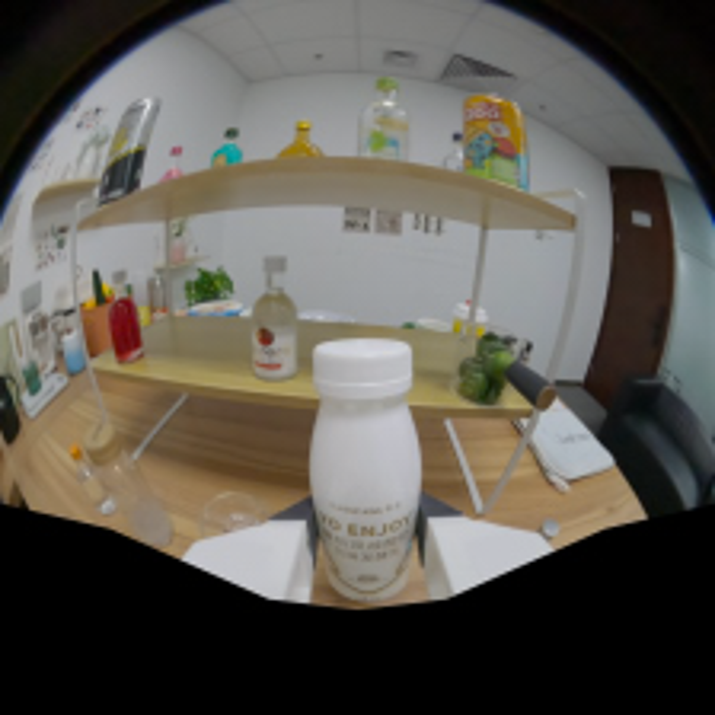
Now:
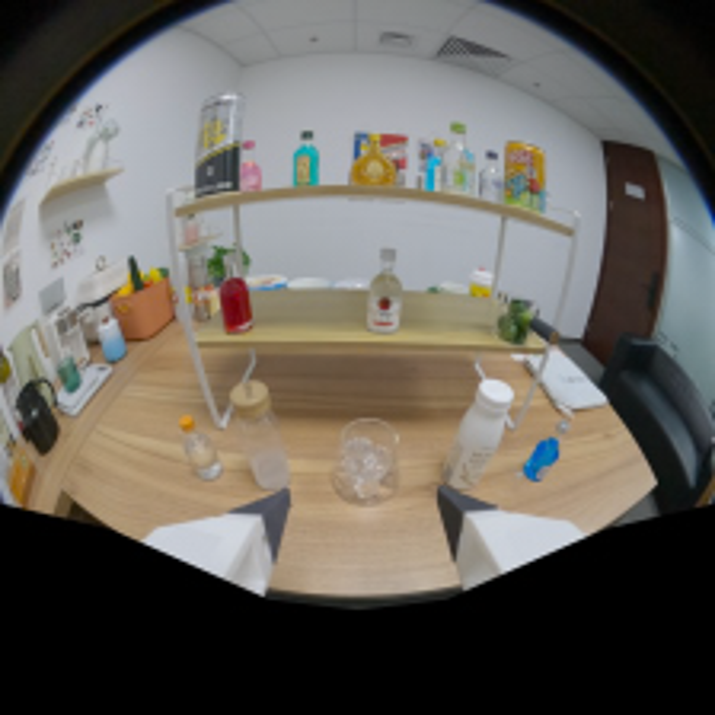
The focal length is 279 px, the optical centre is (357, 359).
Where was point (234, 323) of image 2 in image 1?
[122, 351]
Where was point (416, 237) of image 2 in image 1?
[411, 273]
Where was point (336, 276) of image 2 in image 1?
[327, 310]
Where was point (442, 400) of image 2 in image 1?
hidden
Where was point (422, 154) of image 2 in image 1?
hidden
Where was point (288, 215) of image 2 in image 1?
[281, 244]
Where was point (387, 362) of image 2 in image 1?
hidden
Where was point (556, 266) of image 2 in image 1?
[559, 305]
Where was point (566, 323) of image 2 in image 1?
[567, 366]
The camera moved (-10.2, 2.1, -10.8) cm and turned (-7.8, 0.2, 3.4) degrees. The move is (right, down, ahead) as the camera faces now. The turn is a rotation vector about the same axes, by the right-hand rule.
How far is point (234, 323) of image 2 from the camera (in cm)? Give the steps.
Same point in image 1: (122, 351)
Lens distortion: too large to triangulate
Depth ~ 31.9 cm
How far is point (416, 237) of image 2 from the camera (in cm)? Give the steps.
Same point in image 1: (411, 273)
Lens distortion: too large to triangulate
Depth ~ 194.3 cm
